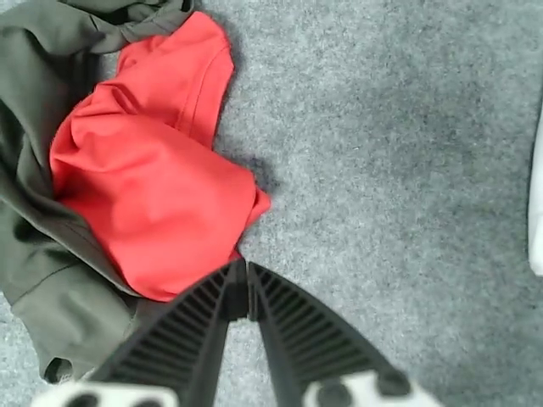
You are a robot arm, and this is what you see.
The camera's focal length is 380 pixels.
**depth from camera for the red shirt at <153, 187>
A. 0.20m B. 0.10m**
A

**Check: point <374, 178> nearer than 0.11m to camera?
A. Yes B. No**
B

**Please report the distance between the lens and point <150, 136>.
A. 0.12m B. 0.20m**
B

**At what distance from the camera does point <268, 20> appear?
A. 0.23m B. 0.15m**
A

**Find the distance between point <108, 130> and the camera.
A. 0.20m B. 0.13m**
A

